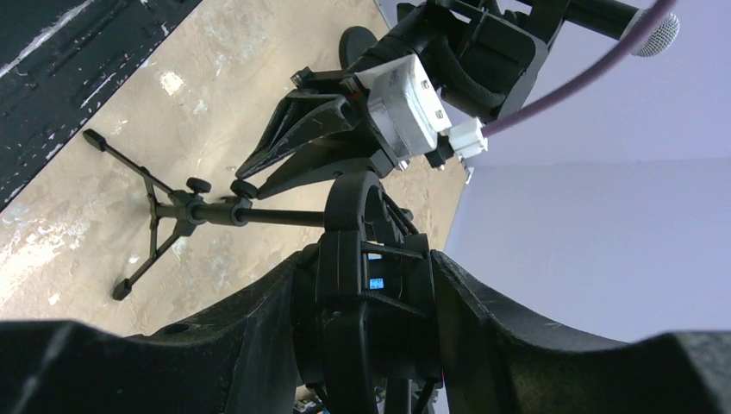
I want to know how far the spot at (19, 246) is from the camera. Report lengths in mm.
315mm
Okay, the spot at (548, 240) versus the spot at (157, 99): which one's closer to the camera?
The spot at (157, 99)
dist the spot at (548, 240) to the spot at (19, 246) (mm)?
877mm
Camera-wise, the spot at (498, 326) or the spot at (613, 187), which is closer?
The spot at (498, 326)
